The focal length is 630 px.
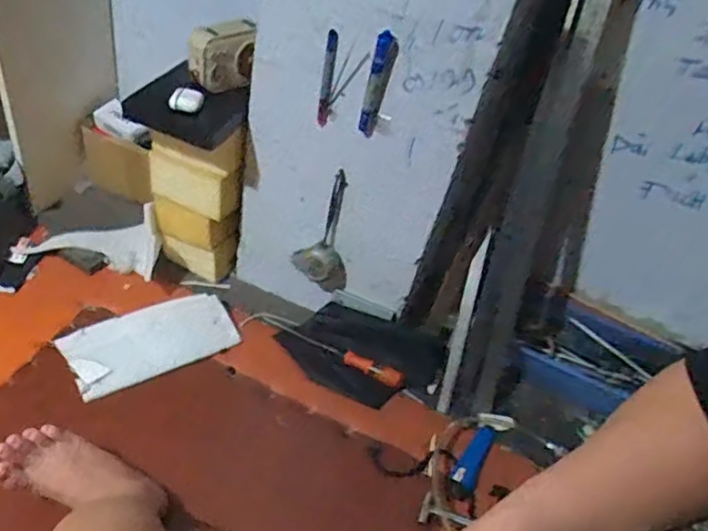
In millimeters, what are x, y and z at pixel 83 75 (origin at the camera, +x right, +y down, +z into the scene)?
(-576, -404, 1304)

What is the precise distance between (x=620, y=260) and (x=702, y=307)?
0.539ft

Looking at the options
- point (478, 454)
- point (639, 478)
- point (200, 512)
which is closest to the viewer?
point (639, 478)

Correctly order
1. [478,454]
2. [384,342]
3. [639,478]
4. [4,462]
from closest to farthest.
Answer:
[639,478] < [4,462] < [478,454] < [384,342]

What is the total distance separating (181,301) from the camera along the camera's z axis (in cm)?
107.5

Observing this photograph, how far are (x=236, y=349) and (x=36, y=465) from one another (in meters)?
0.41

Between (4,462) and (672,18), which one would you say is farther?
(672,18)

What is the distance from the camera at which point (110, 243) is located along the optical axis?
3.838 feet

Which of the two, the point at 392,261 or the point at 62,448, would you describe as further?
the point at 392,261

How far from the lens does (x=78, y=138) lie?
4.165 ft

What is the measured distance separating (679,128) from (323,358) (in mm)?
661

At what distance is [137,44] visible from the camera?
127.0cm

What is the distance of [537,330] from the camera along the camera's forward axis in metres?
1.24

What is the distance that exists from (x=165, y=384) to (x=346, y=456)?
0.31m

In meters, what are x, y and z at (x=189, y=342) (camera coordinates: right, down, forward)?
(-0.281, 0.132, 1.036)

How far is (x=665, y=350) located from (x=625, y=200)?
0.979ft

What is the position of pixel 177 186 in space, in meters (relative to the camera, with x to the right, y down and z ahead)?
(-0.309, -0.137, 1.074)

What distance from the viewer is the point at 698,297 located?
1.24 m

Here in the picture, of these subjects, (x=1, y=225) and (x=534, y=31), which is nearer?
(x=534, y=31)

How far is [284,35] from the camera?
0.91 m

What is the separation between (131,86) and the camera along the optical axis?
52.65 inches

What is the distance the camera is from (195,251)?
116.5 centimetres

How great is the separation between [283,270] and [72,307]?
0.38 m
